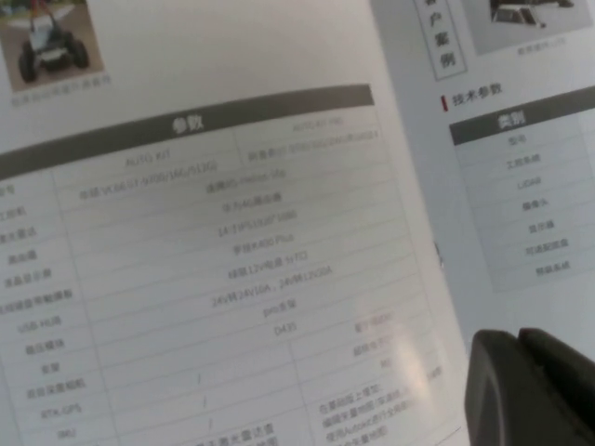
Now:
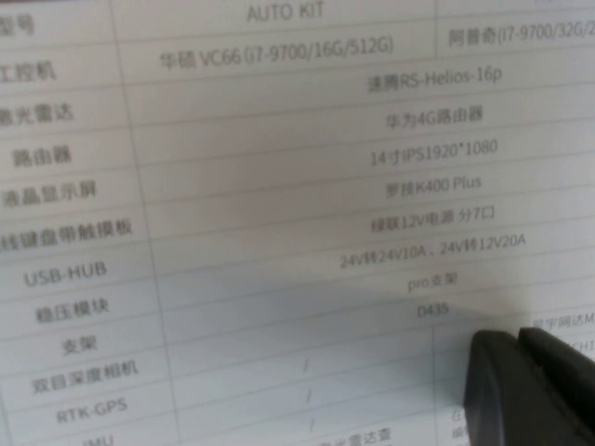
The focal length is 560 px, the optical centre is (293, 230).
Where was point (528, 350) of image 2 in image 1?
on the gripper
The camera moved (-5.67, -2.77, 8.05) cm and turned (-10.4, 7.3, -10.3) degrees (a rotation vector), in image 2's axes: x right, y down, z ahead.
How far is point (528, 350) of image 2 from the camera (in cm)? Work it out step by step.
Match in image 1: it moves with the camera, so can't triangulate
Depth ≈ 10.2 cm
